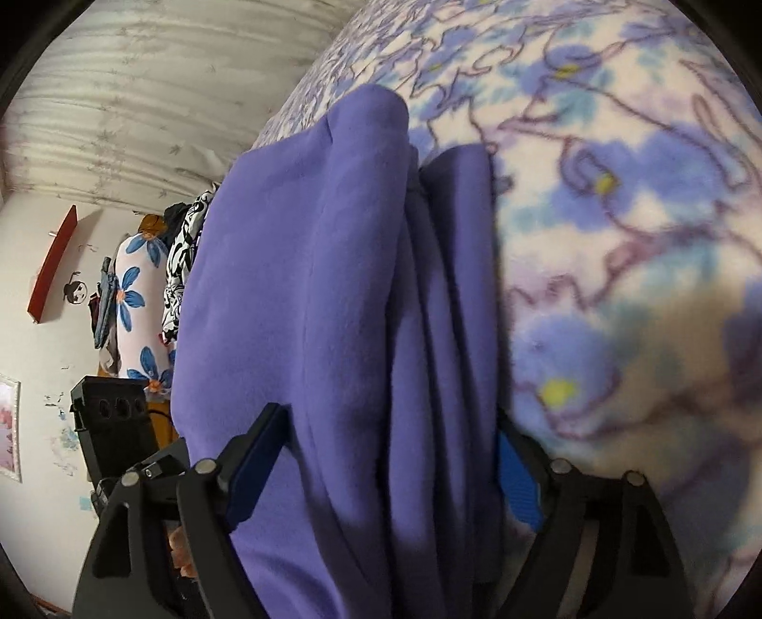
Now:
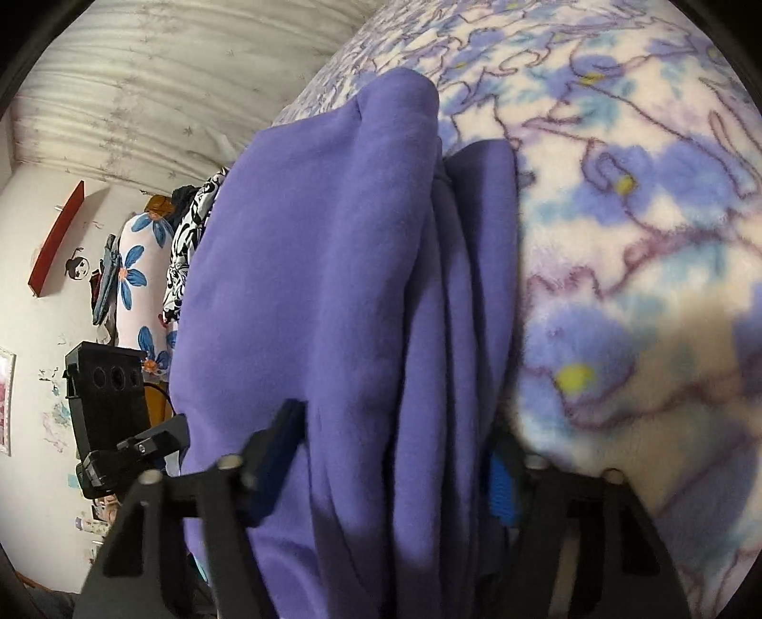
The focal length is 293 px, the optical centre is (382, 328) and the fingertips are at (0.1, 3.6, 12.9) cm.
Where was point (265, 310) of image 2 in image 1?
[255, 329]
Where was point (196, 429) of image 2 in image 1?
[195, 451]
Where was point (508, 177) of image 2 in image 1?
[482, 186]
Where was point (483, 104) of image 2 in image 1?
[458, 106]
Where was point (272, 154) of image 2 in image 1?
[252, 177]
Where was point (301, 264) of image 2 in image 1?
[286, 285]
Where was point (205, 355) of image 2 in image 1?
[200, 373]
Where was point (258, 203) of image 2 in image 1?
[242, 226]
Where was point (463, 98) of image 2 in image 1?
[438, 102]
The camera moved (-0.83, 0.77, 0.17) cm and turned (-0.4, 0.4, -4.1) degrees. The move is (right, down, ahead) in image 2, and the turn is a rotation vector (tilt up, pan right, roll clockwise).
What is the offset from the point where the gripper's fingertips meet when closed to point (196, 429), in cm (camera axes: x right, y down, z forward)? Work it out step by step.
In image 1: (195, 451)
Lens distortion: too large to triangulate
Depth by eye ≈ 13.0 cm
Right of the camera ≈ -10.2 cm
Down from the camera ≈ 5.5 cm
Offset = (right, down, depth) − fingertips = (-10.2, 5.5, 13.0) − (0.1, 3.6, 12.9) = (-10.3, 1.9, 0.1) cm
If I closed now, would that point be between the fingertips? no
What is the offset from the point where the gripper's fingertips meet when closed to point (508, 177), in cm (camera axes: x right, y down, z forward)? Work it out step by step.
In image 1: (482, 186)
Lens distortion: too large to triangulate
Depth by eye ≈ 11.0 cm
Right of the camera ≈ 5.7 cm
Down from the camera ≈ -6.8 cm
Offset = (right, down, depth) − fingertips = (5.7, -6.8, 11.0) − (0.1, 3.6, 12.9) = (5.6, -10.4, -1.9) cm
If I closed now, would that point be between the fingertips? no
